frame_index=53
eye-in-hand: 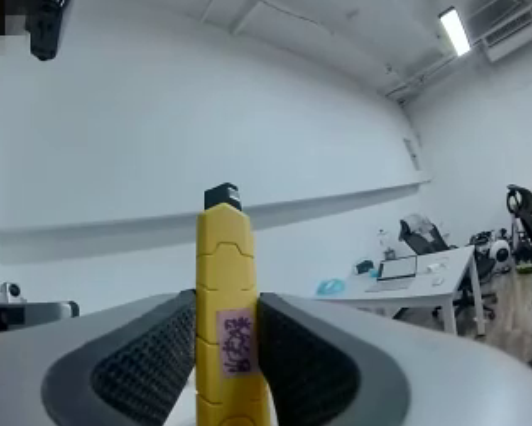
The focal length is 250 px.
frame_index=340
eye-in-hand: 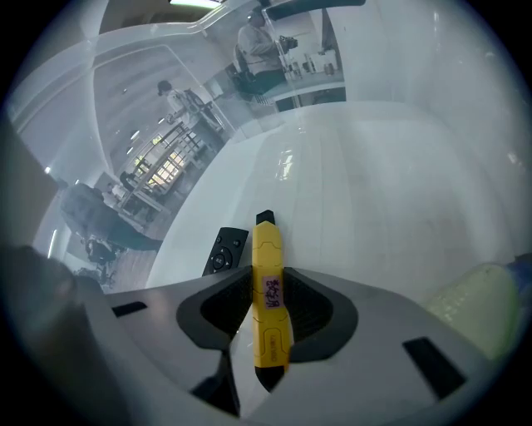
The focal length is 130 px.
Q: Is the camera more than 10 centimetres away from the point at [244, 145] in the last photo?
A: yes
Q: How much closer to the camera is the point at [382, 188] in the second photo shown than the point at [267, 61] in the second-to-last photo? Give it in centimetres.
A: 196 centimetres
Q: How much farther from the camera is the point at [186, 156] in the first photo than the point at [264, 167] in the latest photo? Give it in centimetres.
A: 117 centimetres
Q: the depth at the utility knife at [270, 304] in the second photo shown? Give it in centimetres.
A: 9 centimetres
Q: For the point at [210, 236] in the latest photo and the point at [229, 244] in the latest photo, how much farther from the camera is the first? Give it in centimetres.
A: 4 centimetres
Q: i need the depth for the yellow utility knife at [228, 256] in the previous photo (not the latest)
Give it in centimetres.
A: 12 centimetres
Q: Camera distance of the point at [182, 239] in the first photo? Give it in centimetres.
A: 142 centimetres
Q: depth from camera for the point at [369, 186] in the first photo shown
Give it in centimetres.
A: 259 centimetres
